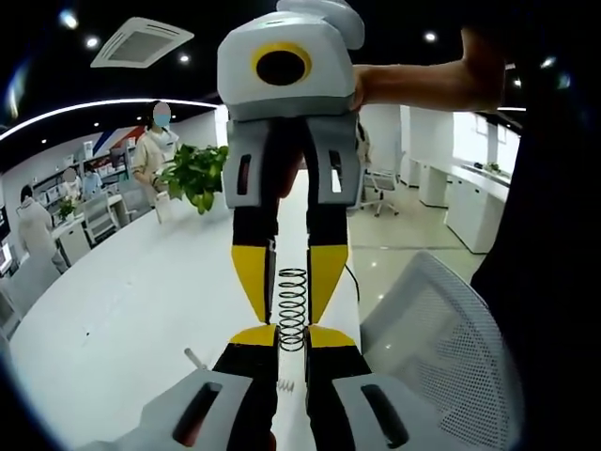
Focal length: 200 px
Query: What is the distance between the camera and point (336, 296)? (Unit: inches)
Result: Point (336, 296) sits about 15 in away.
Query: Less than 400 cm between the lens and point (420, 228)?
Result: Yes.
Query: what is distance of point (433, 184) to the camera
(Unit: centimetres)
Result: The camera is 287 cm from point (433, 184).
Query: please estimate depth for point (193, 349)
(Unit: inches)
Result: It's roughly 10 in from the lens.
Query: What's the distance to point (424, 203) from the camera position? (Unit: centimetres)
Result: It's about 309 cm away.
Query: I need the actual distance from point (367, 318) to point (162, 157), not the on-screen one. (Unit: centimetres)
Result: Straight line: 155 cm.
